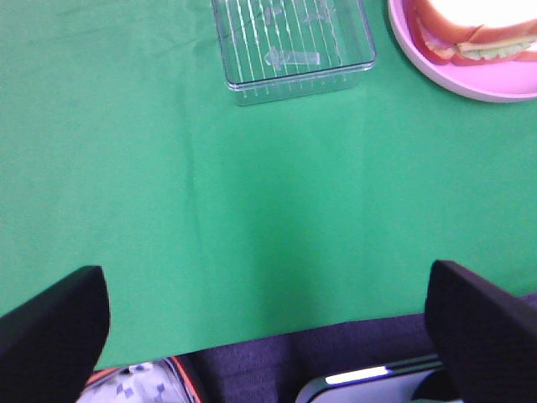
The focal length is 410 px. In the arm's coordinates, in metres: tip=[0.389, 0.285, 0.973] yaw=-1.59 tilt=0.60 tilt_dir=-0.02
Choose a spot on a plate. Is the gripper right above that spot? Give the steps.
Plate: pixel (508, 81)
Where the gripper would land: (258, 285)
Offset right in the picture ≈ 0.236 m
Offset up in the picture ≈ 0.195 m
Picture right, in the arm's axes = (cos(yaw), sin(yaw)) = (cos(-1.59), sin(-1.59)) = (-0.019, -1.000)
Picture up, in the arm's axes = (-sin(yaw), cos(yaw)) = (1.000, -0.019)
Move = offset right * picture right + offset up * picture up = 0.236 * (-0.019, -1.000) + 0.195 * (1.000, -0.019) = (0.191, -0.240) m
New position = tip + move = (0.389, 0.285) + (0.191, -0.240) = (0.580, 0.045) m
Length of the move = sqrt(0.191^2 + (-0.240)^2) = 0.307 m
Lined up (within 0.02 m)? 0.307 >= 0.02, so no
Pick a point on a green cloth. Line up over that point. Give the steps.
Green cloth: pixel (236, 222)
Where the gripper would land: (258, 285)
Offset right in the picture ≈ -0.021 m
Offset up in the picture ≈ 0.055 m
Picture right, in the arm's axes = (cos(yaw), sin(yaw)) = (cos(-1.59), sin(-1.59)) = (-0.019, -1.000)
Picture up, in the arm's axes = (-sin(yaw), cos(yaw)) = (1.000, -0.019)
Move = offset right * picture right + offset up * picture up = -0.021 * (-0.019, -1.000) + 0.055 * (1.000, -0.019) = (0.055, 0.020) m
New position = tip + move = (0.389, 0.285) + (0.055, 0.020) = (0.444, 0.305) m
Length of the move = sqrt(0.055^2 + 0.020^2) = 0.059 m
Lined up to begin with (within 0.02 m)? 0.059 >= 0.02, so no
